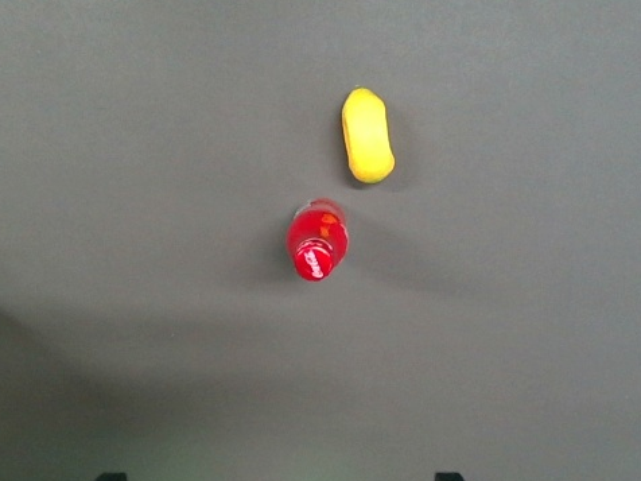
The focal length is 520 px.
- width of the lemon at (365, 125)?
A. 37 mm B. 24 mm C. 58 mm
- A
- Guess the length of the lemon at (365, 125).
A. 29 mm B. 86 mm C. 50 mm
- B
- Report the depth value at the small red coke bottle at (318, 240).
A. 188 mm B. 365 mm C. 708 mm D. 1371 mm
- B
- Quick one: depth of the lemon at (365, 125)?
A. 460 mm B. 111 mm C. 178 mm D. 286 mm
- A
